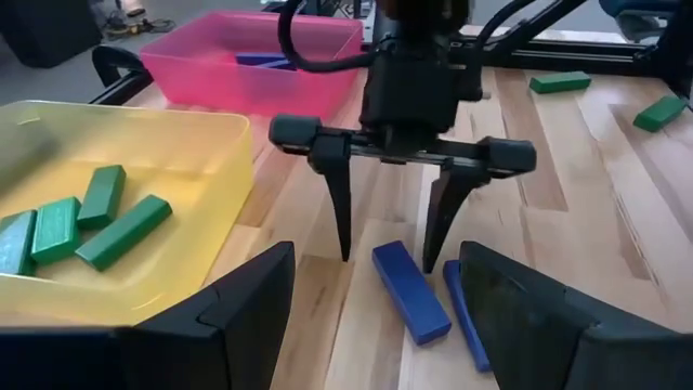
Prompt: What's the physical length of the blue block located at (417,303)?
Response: 7.5 centimetres.

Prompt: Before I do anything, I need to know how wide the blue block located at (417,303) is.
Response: 2.6 centimetres.

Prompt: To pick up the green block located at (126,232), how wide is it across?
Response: 2.6 centimetres.

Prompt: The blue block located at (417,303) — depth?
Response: 23.5 centimetres.

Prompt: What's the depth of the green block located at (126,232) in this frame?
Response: 28.6 centimetres.

